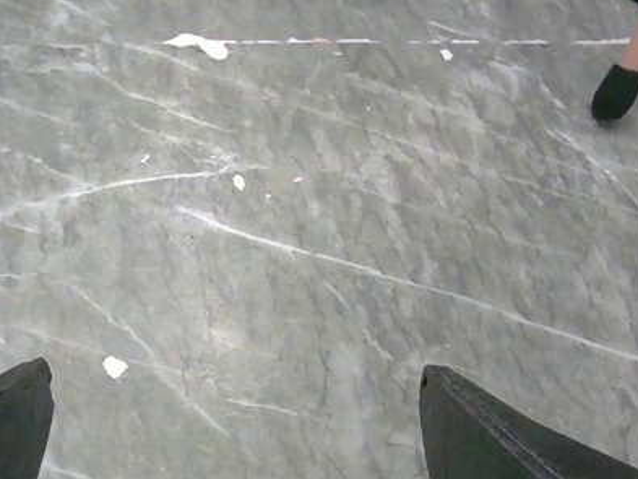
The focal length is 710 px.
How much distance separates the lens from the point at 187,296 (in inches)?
12.21

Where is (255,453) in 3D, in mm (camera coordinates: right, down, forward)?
(-27, 89, 286)

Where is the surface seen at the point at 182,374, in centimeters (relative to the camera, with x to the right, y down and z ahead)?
(-5.9, 5.8, 29.4)

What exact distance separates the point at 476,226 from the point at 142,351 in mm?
173

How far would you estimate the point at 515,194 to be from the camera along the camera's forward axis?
36.8cm

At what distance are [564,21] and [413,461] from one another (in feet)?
0.894

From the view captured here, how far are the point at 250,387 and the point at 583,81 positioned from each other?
0.838 feet

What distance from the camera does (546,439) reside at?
102 mm

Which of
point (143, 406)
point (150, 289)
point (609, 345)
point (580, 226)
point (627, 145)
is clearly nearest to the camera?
point (143, 406)

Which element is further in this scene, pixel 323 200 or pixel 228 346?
pixel 323 200

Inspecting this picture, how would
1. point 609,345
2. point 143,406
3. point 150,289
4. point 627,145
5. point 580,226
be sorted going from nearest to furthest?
point 143,406
point 150,289
point 609,345
point 580,226
point 627,145

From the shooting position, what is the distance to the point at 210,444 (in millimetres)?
284

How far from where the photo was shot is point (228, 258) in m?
0.322

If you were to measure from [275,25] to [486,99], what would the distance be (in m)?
0.119

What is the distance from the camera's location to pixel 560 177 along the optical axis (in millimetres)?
378

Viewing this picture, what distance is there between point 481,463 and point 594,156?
1.030 feet

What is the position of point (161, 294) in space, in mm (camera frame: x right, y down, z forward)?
(-70, 25, 308)

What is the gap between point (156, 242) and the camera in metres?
0.318

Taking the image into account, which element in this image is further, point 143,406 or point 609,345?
point 609,345

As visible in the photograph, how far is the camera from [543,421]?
1.042ft

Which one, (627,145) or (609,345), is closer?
(609,345)

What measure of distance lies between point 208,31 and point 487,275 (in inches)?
7.49

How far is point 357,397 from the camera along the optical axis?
1.001ft
